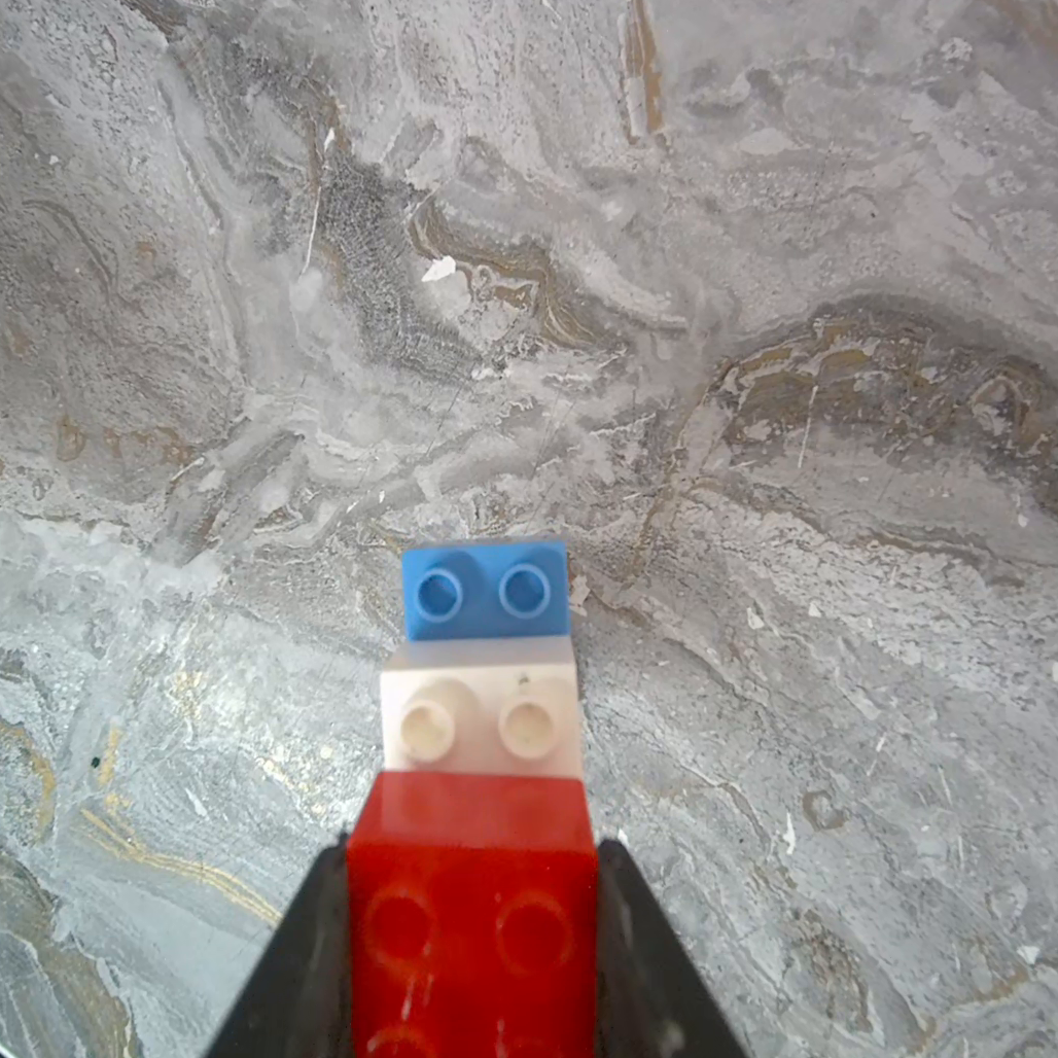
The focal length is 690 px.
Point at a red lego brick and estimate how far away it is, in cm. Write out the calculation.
Position in the image: (470, 854)
Edge pixels: (352, 941), (594, 943)
Apparent span = sqrt((594 - 352)**2 + (943 - 941)**2) = 242 px
Physical span ~ 2.8 cm
Depth = focal length * physical span / apparent span = 690 * 2.8 / 242 = 8.0 cm
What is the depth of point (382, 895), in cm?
8.1
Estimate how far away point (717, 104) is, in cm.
23.8
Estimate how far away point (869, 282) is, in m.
0.232
